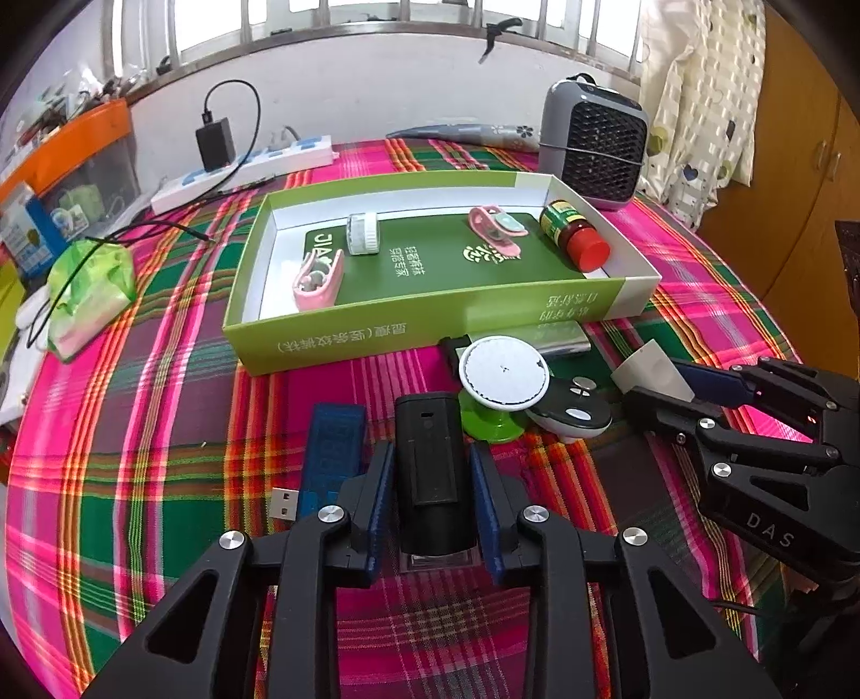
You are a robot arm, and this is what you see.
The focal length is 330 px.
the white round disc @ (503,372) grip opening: 1.3 inches
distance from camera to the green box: 5.3 inches
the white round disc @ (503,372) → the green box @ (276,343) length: 3.8 inches
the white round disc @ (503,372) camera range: 4.6 inches
